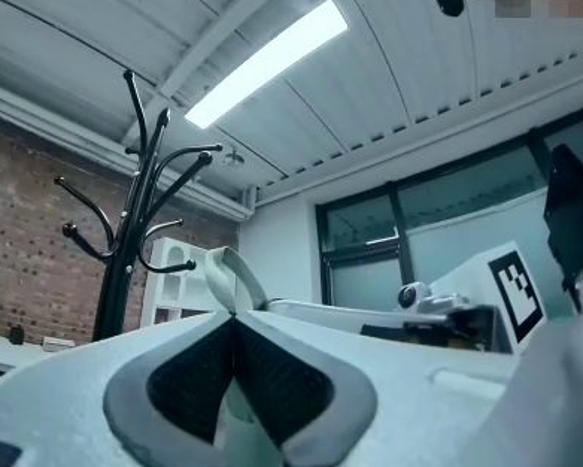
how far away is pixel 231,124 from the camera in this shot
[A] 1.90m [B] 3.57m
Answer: A
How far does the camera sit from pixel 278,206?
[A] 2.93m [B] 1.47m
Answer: A
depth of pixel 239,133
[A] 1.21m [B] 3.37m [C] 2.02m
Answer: C
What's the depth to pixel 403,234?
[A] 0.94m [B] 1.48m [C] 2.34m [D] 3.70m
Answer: C
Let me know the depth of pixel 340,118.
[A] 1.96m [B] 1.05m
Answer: A
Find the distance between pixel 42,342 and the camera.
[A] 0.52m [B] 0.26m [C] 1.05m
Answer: C
